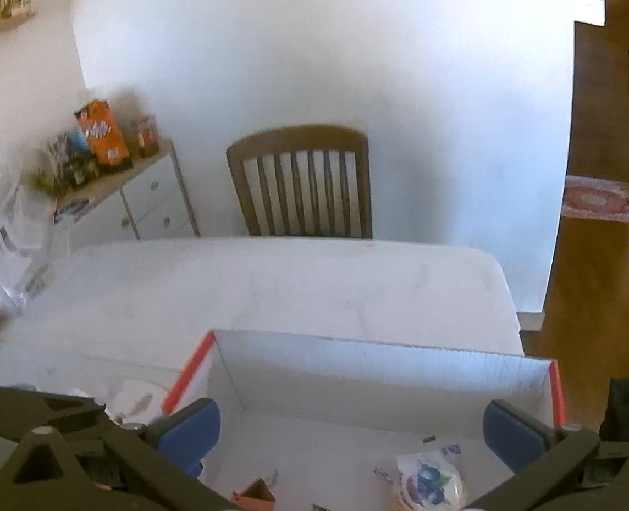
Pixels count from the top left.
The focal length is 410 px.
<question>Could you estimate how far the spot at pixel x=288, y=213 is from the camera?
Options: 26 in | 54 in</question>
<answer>54 in</answer>
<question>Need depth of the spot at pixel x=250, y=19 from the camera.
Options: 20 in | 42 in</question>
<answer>42 in</answer>
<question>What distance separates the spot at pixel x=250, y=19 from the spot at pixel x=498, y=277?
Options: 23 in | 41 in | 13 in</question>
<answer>41 in</answer>
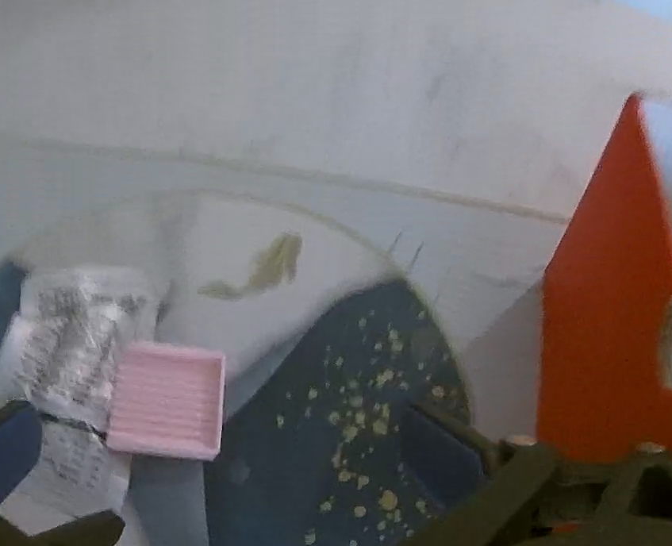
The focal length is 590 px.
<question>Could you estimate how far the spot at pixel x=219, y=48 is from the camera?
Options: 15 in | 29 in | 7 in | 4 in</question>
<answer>15 in</answer>
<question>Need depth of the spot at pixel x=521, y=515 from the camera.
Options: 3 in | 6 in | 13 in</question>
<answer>3 in</answer>
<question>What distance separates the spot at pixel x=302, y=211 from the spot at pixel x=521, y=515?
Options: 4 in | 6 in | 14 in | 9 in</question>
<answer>9 in</answer>
